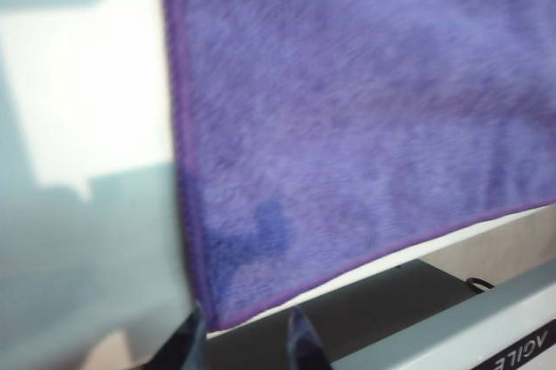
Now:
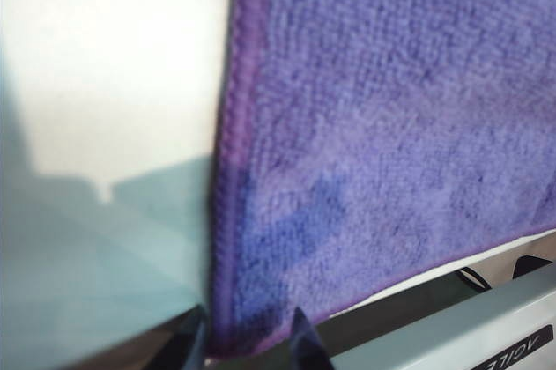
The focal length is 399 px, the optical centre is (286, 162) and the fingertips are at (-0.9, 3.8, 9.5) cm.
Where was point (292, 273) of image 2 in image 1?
[255, 252]
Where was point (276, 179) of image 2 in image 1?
[224, 174]
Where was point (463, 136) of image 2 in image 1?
[381, 133]
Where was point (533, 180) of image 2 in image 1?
[470, 167]
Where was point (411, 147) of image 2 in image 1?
[337, 145]
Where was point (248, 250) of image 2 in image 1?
[212, 232]
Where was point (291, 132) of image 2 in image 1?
[227, 136]
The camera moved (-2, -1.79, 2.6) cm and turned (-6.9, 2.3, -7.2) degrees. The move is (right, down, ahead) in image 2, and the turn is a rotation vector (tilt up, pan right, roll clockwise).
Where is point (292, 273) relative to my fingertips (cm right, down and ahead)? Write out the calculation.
Match in image 1: (255, 252)
Lens distortion: small
Without the rotation = (255, 252) rotated by (6.9, -2.3, 7.2) degrees = (232, 198)
Disparity in y = 198 - 273 = -75 px
Pixels from centre = 198 - 162 = 36 px
Depth = (focal length * move down - pixels from centre * move ahead) / disparity = (399 * (-1.79) - 36 * 2.6) / (-75) = (-714.21 - 93.6) / (-75) = -807.81 / (-75) = 10.8 cm
Right of the camera = (x - centre x) * depth / focal length = (292 - 286) * 10.8 / 399 = 0.2 cm
Down from the camera = (y - centre y) * depth / focal length = (273 - 162) * 10.8 / 399 = 3.0 cm
Offset = (right, down, depth) - fingertips = (0.2, 3.0, 10.8) - (-0.9, 3.8, 9.5) = (1.1, -0.8, 1.3) cm
Between the fingers? no
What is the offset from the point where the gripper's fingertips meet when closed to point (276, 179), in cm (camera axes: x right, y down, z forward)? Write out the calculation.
Match in image 1: (224, 174)
Lens distortion: small
Without the rotation = (224, 174) rotated by (6.9, -2.3, 7.2) degrees = (209, 117)
Disparity in x = 209 - 276 = -67 px
Pixels from centre = 209 - 286 = -77 px
Depth = (focal length * move right - pixels from centre * move ahead) / disparity = (399 * (-2) - (-77) * 2.6) / (-67) = (-798 - (-200.2)) / (-67) = -597.8 / (-67) = 8.9 cm
Right of the camera = (x - centre x) * depth / focal length = (276 - 286) * 8.9 / 399 = -0.2 cm
Down from the camera = (y - centre y) * depth / focal length = (179 - 162) * 8.9 / 399 = 0.4 cm
Offset = (right, down, depth) - fingertips = (-0.2, 0.4, 8.9) - (-0.9, 3.8, 9.5) = (0.7, -3.4, -0.6) cm
Between the fingers? no
